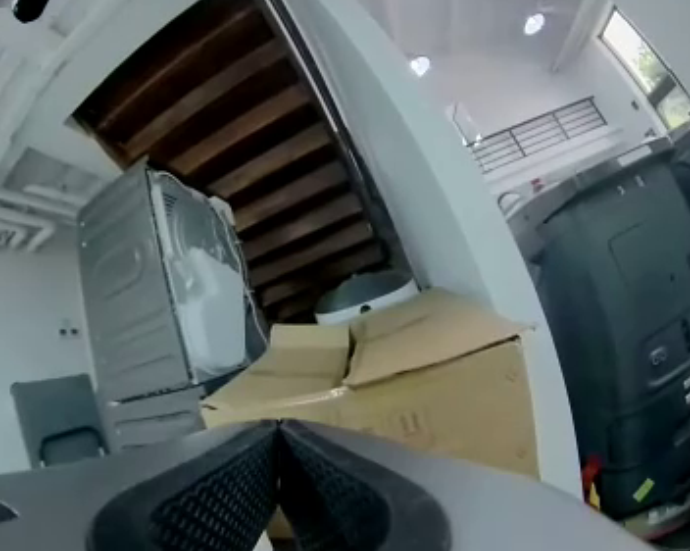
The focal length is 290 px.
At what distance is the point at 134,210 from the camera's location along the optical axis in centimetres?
86.3

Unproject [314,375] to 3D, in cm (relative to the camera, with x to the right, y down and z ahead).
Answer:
(-7.2, 25.1, 72.0)

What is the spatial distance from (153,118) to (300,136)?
2.931ft

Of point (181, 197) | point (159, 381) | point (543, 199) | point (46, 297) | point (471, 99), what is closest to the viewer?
point (543, 199)

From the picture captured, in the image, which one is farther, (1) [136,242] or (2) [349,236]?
(2) [349,236]

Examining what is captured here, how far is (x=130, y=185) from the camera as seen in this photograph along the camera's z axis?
0.878 metres

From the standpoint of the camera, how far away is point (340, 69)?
119.6 centimetres

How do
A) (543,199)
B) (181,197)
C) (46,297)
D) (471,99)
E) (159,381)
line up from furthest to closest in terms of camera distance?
1. (471,99)
2. (46,297)
3. (181,197)
4. (159,381)
5. (543,199)

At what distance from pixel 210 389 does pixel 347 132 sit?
1.812 meters

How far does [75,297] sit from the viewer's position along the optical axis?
1.922 metres

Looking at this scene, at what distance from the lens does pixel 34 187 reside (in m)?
1.215

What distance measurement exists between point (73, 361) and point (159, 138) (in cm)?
190.9

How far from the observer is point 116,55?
3.001 feet

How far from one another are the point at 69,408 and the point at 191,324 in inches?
68.42

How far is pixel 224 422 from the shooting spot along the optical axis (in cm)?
44.2

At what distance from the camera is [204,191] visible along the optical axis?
121.2 cm

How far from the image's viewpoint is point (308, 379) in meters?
0.685

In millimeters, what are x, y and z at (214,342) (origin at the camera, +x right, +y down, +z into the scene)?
(-411, 217, 872)

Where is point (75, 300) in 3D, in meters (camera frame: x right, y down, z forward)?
(-2.299, 0.235, 1.911)

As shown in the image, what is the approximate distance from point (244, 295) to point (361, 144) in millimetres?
1365

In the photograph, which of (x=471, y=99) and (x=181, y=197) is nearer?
(x=181, y=197)

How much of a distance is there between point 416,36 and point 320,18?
206.29 inches
